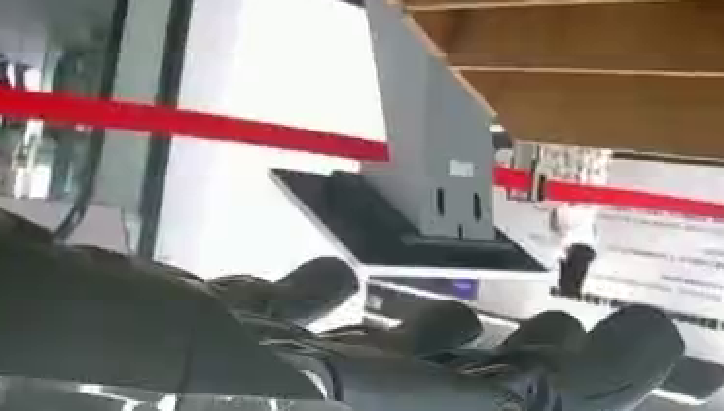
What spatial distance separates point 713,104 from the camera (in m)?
0.239

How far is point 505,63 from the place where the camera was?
0.245 meters

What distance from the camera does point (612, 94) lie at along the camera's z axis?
0.257 metres

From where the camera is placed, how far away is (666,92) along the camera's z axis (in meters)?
0.247

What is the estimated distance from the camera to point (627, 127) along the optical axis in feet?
0.832

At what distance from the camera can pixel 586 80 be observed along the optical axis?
0.858 ft

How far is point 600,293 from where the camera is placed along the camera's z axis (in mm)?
8015
